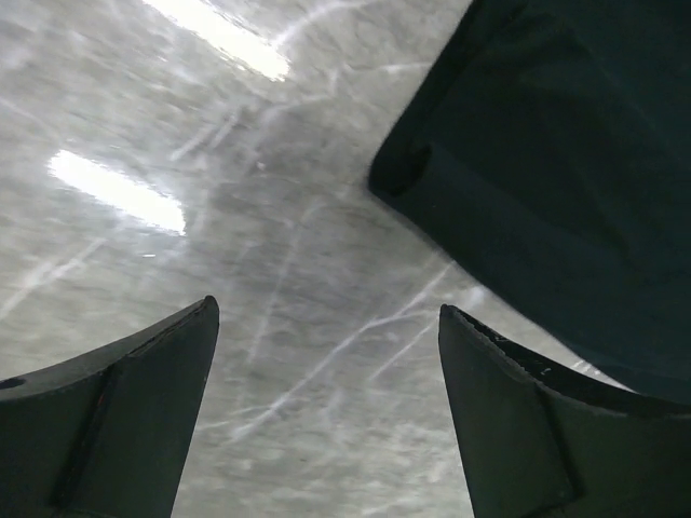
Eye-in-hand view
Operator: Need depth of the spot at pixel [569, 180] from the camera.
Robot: I'd say 23.2 centimetres.
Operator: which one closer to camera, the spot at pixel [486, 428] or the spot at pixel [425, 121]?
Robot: The spot at pixel [486, 428] is nearer the lens.
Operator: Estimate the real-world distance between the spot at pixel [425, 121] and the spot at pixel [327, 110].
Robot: They're about 4.9 centimetres apart.
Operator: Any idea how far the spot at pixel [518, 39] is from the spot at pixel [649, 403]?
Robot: Close to 18.8 centimetres.
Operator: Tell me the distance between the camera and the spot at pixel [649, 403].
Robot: It's 6.8 centimetres away.
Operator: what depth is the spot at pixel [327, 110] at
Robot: Estimated at 19.6 centimetres.
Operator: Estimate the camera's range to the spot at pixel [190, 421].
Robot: Approximately 12.4 centimetres.
